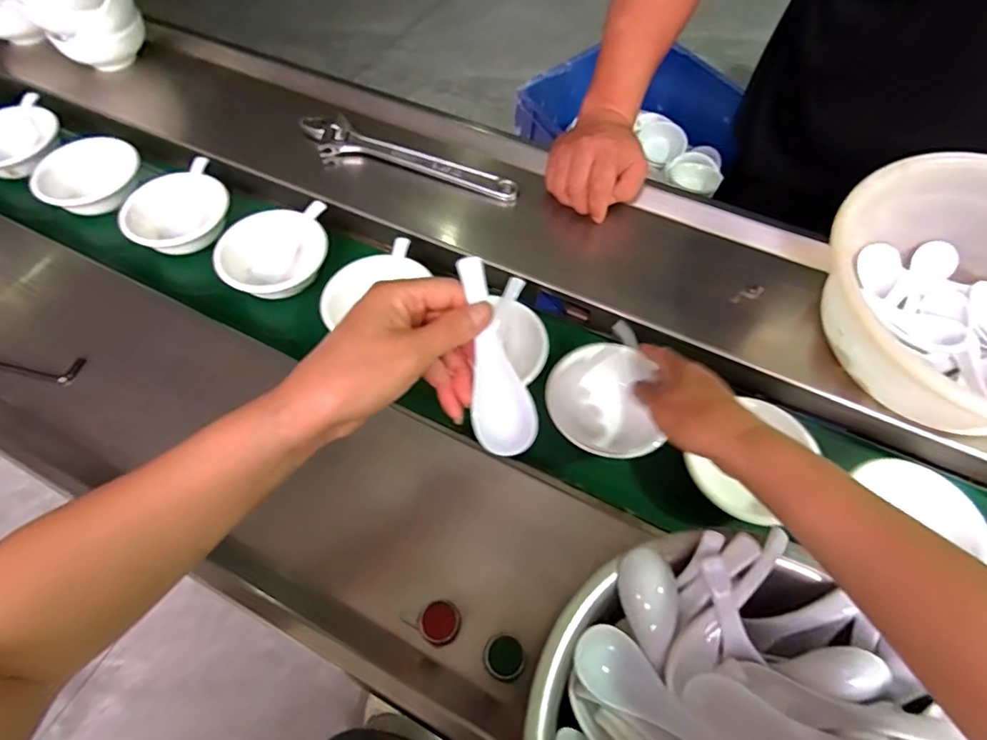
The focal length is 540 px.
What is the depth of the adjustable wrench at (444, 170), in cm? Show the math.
Edge pixels: (304, 132), (516, 184)
Physical size across the view ≈ 26.3 cm
Size in the image = sqrt((516 - 304)^2 + (184 - 132)^2) = 218 px
Depth = focal length * physical size / size in the image = 540 * 26.3 / 218 = 65.1 cm
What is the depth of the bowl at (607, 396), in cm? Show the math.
Edge pixels: (553, 367), (664, 441)
Physical size across the view ≈ 12.5 cm
Size in the image = sqrt((664 - 553)^2 + (441 - 367)^2) = 133 px
Depth = focal length * physical size / size in the image = 540 * 12.5 / 133 = 50.8 cm
